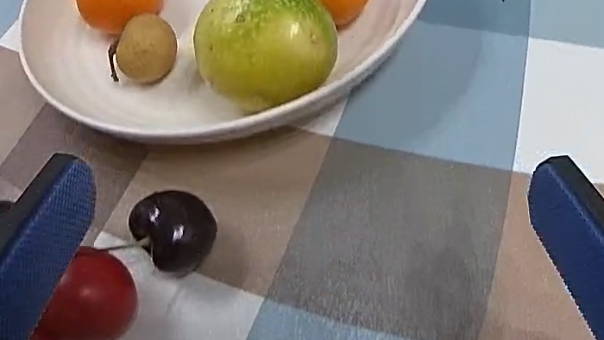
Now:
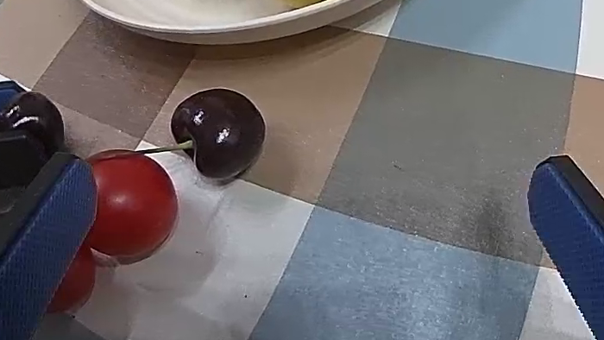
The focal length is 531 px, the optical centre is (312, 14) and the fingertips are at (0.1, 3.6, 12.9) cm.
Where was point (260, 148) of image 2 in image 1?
[212, 245]
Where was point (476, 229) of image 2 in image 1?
[416, 320]
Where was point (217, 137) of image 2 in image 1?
[173, 235]
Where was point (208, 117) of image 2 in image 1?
[164, 217]
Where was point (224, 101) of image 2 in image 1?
[178, 202]
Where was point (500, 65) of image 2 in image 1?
[439, 163]
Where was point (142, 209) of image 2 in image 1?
[105, 300]
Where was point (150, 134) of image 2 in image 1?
[109, 226]
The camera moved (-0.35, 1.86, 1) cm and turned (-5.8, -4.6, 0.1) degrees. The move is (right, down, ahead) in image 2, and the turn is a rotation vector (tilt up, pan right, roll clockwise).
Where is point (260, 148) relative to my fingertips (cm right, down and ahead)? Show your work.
Match in image 1: (212, 245)
Lens distortion: too large to triangulate
Depth ≈ 16.6 cm
Right of the camera = (x - centre x) × depth / focal length = (260 - 312) × 16.6 / 531 = -1.6 cm
Down from the camera = (y - centre y) × depth / focal length = (148 - 14) × 16.6 / 531 = 4.2 cm
Offset = (right, down, depth) - fingertips = (-1.6, 4.2, 16.6) - (0.1, 3.6, 12.9) = (-1.7, 0.6, 3.7) cm
Would closing now pinch that exact spot? no
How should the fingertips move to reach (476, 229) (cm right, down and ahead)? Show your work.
Match in image 1: (416, 320)
Lens distortion: too large to triangulate
Depth ≈ 14.0 cm
Right of the camera ≈ 4.8 cm
Down from the camera ≈ 6.3 cm
Offset = (right, down, depth) - fingertips = (4.8, 6.3, 14.0) - (0.1, 3.6, 12.9) = (4.7, 2.7, 1.1) cm
Would closing now pinch that exact spot? no
